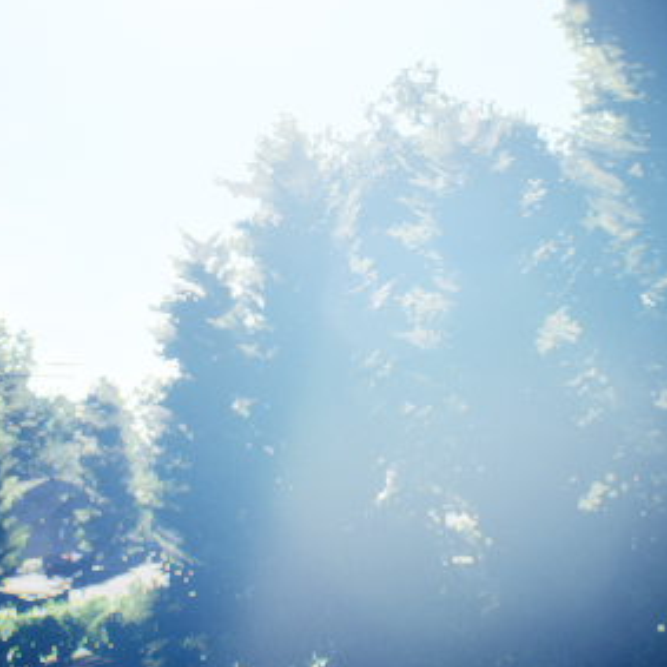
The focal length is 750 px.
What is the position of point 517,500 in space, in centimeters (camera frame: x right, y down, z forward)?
(330, 282, 1412)

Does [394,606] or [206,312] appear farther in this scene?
[206,312]

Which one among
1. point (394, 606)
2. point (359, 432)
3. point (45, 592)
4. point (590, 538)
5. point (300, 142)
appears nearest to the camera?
point (590, 538)

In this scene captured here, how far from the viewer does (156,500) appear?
21.4 m

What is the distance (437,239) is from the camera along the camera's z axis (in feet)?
49.9

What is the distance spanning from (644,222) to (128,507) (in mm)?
67039

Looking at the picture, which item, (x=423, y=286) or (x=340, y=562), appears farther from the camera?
(x=423, y=286)

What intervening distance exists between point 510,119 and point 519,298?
1093 inches

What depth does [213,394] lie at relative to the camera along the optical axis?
70.0 ft

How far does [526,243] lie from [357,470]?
6.45m

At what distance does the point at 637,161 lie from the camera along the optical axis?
41.5ft

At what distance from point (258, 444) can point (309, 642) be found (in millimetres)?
4638

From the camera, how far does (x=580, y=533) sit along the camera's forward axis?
14195mm

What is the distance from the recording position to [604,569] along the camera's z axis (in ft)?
41.4

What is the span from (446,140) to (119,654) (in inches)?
830

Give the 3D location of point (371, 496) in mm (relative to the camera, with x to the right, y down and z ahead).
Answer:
(907, 3550, 18379)

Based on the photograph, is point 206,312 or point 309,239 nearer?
point 309,239

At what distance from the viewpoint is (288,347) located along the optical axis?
18.8m

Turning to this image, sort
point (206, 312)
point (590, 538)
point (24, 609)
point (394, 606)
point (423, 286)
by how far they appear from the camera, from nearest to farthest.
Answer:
point (590, 538) → point (394, 606) → point (206, 312) → point (423, 286) → point (24, 609)

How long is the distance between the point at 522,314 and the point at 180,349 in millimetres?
10123

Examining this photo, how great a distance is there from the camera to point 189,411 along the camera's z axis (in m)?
21.8

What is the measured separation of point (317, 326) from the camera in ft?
60.6

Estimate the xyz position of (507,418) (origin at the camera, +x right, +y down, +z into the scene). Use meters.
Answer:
(3.38, 1.49, 14.96)
